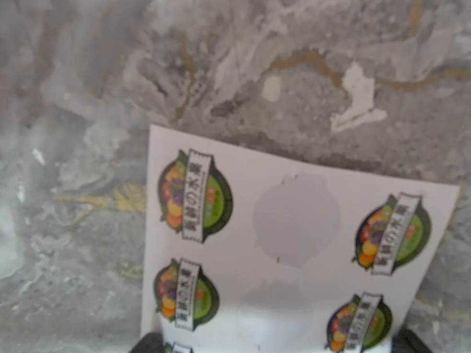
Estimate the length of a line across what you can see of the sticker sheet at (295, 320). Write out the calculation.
True size ≈ 7.3 cm
Edge pixels: (143, 290), (389, 339)
Size in pixels = √((389 - 143)² + (339 - 290)²) = 251 px
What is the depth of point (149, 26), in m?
0.067
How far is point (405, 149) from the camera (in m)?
0.074
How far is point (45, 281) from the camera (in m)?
0.092
